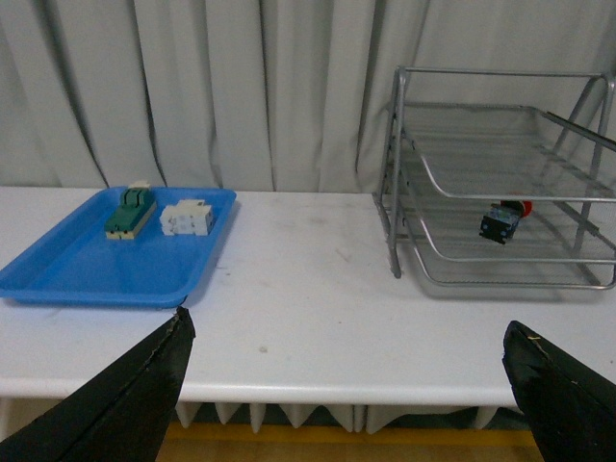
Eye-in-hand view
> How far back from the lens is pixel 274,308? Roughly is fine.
I'd say 48 centimeters.
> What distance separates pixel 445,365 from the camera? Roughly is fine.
It's 41 centimeters away.
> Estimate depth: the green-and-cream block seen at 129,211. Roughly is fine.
Depth: 63 centimeters.
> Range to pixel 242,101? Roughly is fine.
65 centimeters.
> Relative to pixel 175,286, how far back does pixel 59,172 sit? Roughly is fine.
Close to 23 centimeters.
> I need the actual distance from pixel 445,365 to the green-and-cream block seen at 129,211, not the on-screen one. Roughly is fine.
I'd say 52 centimeters.
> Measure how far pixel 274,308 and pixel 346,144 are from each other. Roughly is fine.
My estimate is 35 centimeters.
